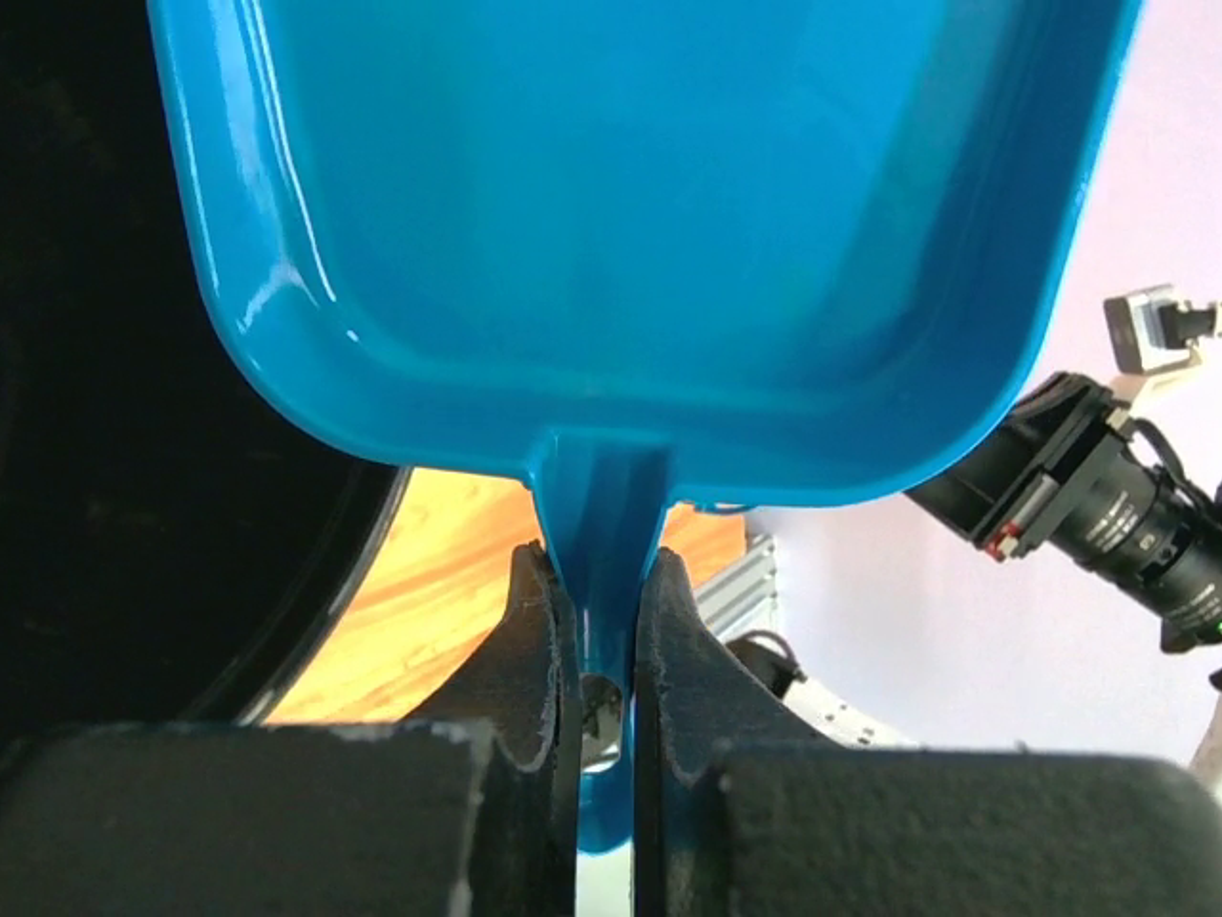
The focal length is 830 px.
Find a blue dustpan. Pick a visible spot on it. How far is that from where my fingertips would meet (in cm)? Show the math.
Where the fingertips would meet: pixel (610, 564), depth: about 14.9 cm
Blue dustpan: pixel (629, 249), depth: about 12.4 cm
Ahead = object depth - fingertip depth = 12.4 - 14.9 = -2.5 cm
Right of the fingertips: about 0.3 cm
Down from the fingertips: about -5.0 cm
Total distance = sqrt(ahead^2 + right^2 + down^2) = sqrt((-2.5)^2 + 0.3^2 + (-5.0)^2) = 5.6 cm
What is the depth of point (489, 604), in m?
0.596
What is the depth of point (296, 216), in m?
0.126
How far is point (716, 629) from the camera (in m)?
0.887
